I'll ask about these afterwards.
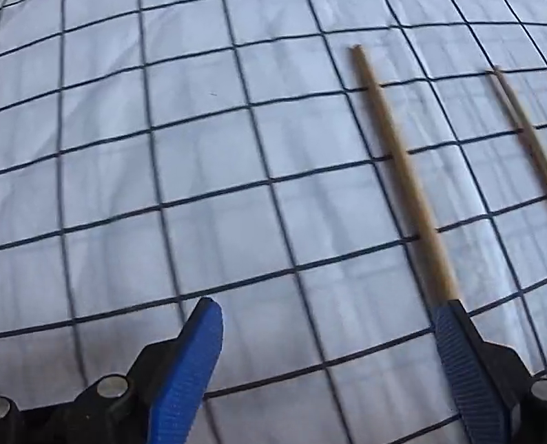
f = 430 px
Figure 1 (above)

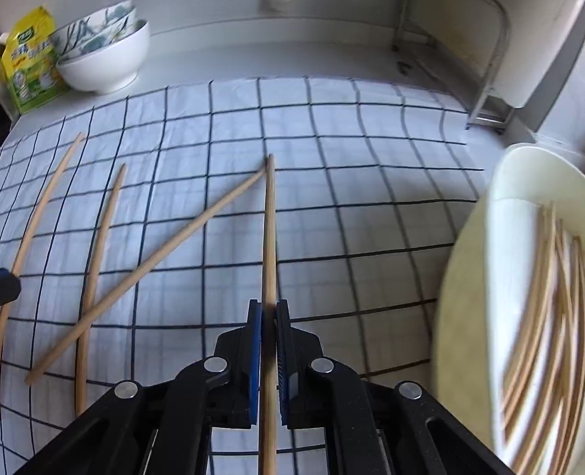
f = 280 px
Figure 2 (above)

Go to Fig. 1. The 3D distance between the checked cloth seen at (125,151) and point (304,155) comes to 81 millimetres.
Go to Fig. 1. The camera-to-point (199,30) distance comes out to 204 millimetres.
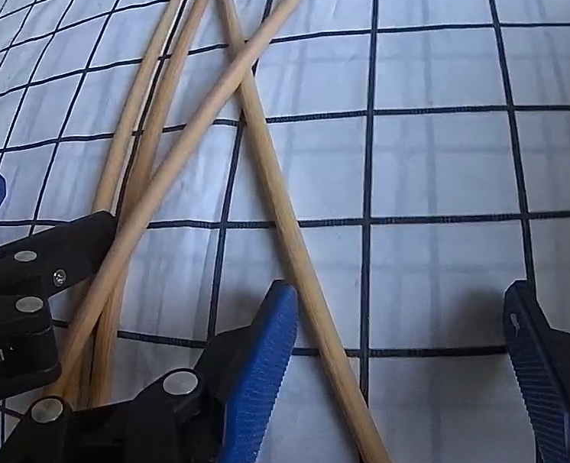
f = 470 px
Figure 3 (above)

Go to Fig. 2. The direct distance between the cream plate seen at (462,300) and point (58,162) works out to 364 millimetres.
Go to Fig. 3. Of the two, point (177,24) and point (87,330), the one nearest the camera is point (87,330).
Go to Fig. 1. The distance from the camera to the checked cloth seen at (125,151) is 182 millimetres.
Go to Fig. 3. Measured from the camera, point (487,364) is 114 millimetres away.
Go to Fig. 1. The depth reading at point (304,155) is 183 millimetres.
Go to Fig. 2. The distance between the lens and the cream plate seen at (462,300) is 115 millimetres.
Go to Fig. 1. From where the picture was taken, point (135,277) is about 164 millimetres away.
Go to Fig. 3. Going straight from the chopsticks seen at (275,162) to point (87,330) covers 87 millimetres.
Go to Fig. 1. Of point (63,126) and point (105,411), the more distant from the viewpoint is point (63,126).
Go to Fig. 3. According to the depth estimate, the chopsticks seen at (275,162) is 155 millimetres from the camera.
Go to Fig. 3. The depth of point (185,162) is 166 millimetres.
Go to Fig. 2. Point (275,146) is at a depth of 232 millimetres.
